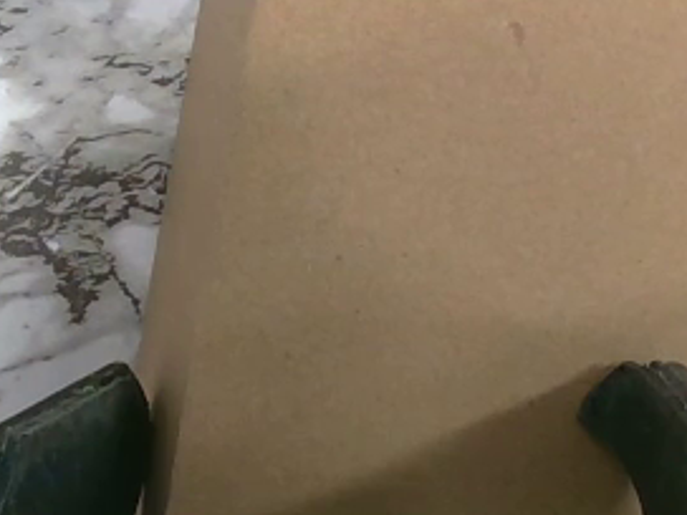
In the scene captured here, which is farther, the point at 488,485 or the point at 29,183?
the point at 29,183

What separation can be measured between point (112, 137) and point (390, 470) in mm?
85

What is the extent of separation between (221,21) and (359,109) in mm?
36

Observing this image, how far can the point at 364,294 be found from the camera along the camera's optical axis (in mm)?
135

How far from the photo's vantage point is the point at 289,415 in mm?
134

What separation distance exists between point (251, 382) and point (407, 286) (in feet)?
0.081

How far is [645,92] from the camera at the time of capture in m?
0.143

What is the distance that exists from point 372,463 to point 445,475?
0.011 meters

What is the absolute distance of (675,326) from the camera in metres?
0.147

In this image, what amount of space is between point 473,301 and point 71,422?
0.055m

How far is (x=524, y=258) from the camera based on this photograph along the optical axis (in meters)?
0.140

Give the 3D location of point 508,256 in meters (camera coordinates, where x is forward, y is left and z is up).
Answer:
(0.140, -0.024, 0.000)

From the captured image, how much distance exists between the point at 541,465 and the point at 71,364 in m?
0.089

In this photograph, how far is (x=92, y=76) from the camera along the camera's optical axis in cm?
18.3

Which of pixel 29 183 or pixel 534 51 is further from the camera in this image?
pixel 29 183

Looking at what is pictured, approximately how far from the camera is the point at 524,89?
5.47 inches

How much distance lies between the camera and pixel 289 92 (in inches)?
5.21

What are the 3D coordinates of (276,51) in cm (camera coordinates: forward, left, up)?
(13.2, 0.9, 2.7)

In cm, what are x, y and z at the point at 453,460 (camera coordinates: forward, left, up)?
(13.9, -1.6, -2.9)

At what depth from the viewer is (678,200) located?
0.146m
